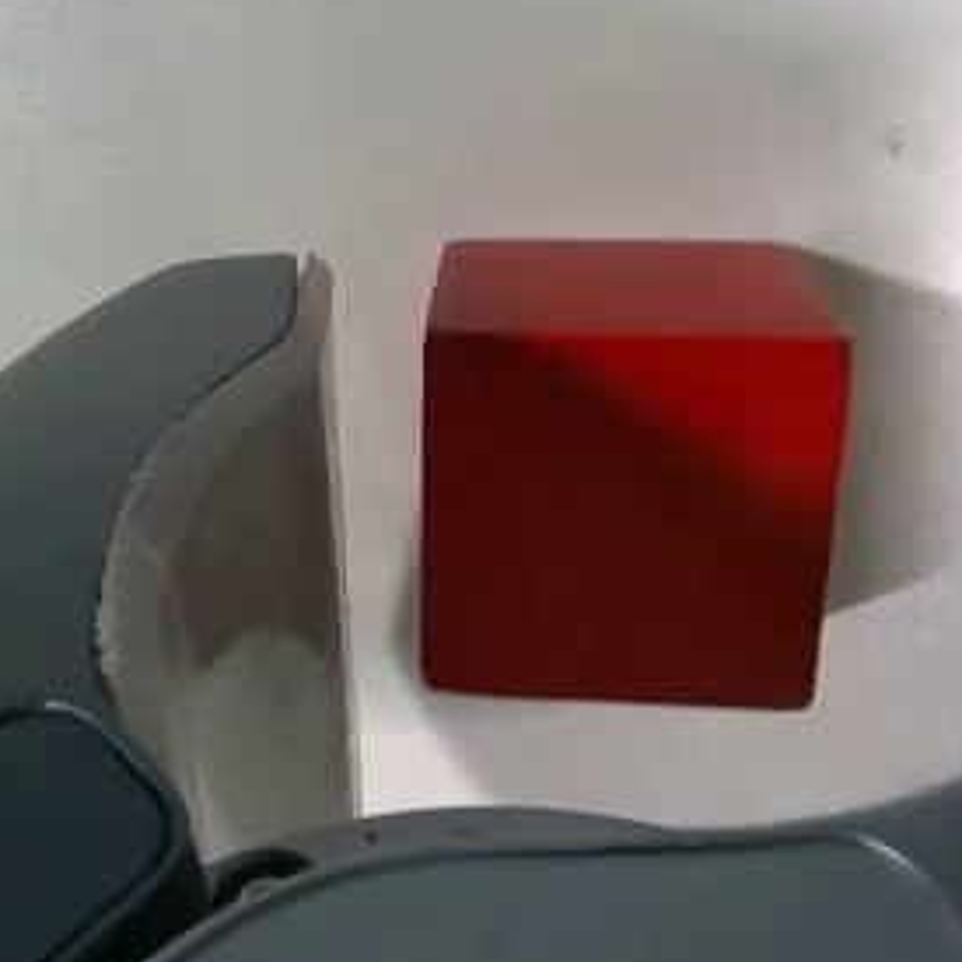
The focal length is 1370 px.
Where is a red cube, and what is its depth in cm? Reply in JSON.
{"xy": [638, 474], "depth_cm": 12.9}
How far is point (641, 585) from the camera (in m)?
0.13
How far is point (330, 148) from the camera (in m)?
0.17
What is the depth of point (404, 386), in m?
0.17
